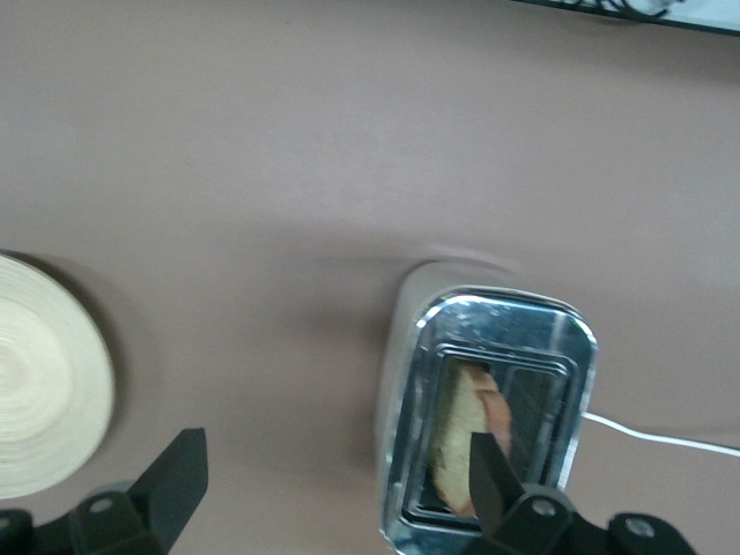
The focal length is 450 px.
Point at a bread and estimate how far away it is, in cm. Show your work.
Location: (474, 405)
Edge pixels: (456, 514), (485, 370)
Size in the image = √((485 - 456)² + (514 - 370)²) = 147 px
Actual size ≈ 11.0 cm
Depth = focal length · actual size / size in the image = 450 · 11.0 / 147 = 33.7 cm
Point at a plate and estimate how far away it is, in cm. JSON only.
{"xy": [54, 359], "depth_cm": 53.0}
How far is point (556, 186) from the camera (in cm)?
51.0
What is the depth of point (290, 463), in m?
0.566
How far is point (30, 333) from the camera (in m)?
0.526
